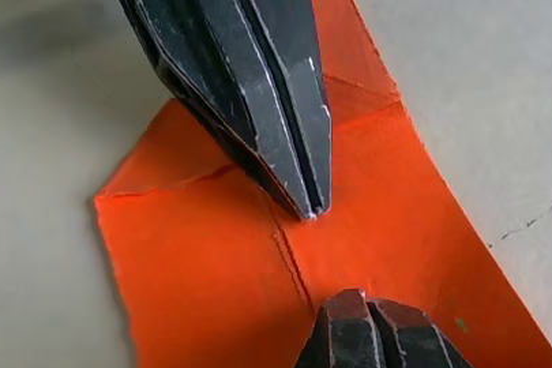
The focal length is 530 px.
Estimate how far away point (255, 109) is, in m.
0.10
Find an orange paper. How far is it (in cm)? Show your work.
Location: (225, 281)
Endpoints: (134, 338), (433, 169)
Span in the image = sqrt((433 - 134)**2 + (338 - 169)**2) = 343 px
True span ~ 7.4 cm
Depth = focal length * true span / span in the image = 530 * 7.4 / 343 = 11.4 cm
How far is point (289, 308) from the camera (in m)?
0.10
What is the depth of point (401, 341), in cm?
7.4
